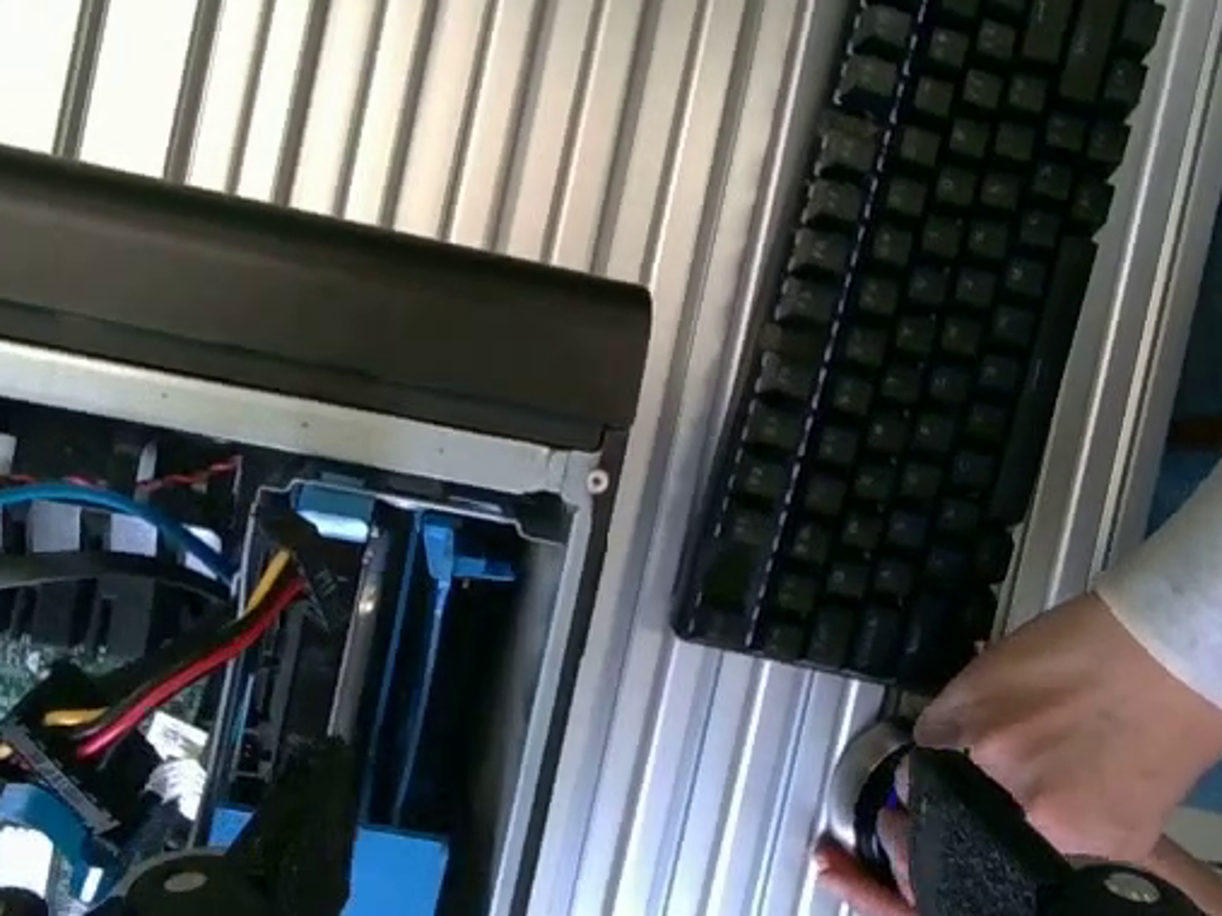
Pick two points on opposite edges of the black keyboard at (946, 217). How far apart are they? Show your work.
Actual size ≈ 11.8 cm
Endpoints: (805, 177), (1093, 260)
Size in pixels = √((1093 − 805)² + (260 − 177)²) = 300 px
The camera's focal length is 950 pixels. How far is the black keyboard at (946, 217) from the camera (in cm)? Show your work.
Depth = focal length × actual size / size in pixels = 950 × 11.8 / 300 = 37.4 cm
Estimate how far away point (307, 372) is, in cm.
19.3
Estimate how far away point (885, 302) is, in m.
0.35
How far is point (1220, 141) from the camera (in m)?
0.41
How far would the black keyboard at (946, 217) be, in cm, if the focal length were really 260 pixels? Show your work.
Depth = focal length × actual size / size in pixels = 260 × 11.8 / 300 = 10.2 cm
